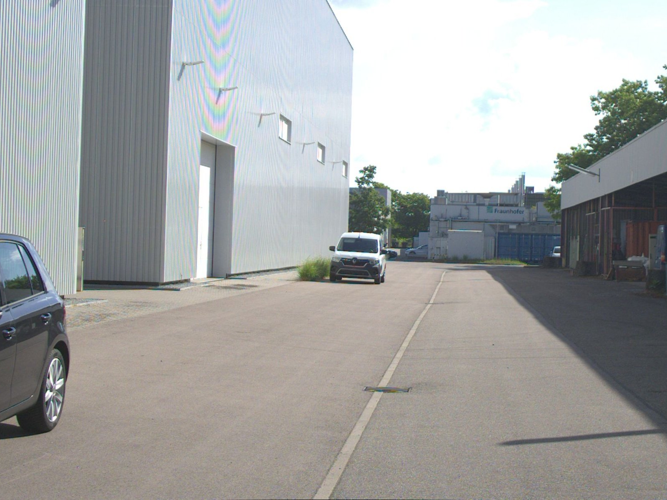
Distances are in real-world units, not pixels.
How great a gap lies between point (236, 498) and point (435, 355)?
11306 millimetres

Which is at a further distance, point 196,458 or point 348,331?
point 348,331

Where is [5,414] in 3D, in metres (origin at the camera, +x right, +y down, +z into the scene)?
(-2.49, 1.24, 10.83)

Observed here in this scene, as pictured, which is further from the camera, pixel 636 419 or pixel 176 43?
pixel 176 43

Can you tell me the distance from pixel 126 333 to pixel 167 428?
918 cm

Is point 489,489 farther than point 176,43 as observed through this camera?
No

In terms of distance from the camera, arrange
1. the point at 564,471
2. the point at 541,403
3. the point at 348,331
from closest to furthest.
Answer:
the point at 564,471, the point at 541,403, the point at 348,331

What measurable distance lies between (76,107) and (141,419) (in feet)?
52.7

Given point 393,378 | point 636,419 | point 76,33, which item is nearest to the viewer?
point 636,419

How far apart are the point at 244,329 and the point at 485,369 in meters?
6.29

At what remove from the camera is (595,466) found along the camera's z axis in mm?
9898

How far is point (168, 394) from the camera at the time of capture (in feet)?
45.1

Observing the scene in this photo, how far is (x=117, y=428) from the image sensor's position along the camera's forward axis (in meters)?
11.3

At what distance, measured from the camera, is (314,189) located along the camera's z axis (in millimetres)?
67644

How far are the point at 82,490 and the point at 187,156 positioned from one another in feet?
96.3

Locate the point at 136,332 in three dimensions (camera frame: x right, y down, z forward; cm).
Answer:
(-285, 119, 2063)

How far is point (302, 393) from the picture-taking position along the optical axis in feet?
48.0

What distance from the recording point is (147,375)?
15.4 meters

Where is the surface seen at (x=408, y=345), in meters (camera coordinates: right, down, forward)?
(1.15, 1.44, 21.77)

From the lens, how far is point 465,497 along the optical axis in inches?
347

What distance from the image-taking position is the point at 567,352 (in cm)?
1980

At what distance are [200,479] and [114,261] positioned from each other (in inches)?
1112

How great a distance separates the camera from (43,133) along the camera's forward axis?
25075 millimetres
